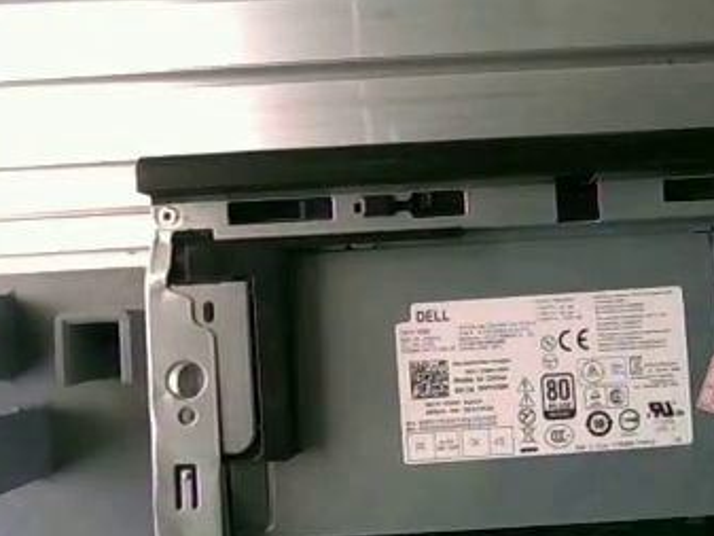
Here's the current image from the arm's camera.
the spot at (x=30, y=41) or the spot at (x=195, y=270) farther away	spot at (x=30, y=41)
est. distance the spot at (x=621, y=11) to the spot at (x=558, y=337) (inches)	9
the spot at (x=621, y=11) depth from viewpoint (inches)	15
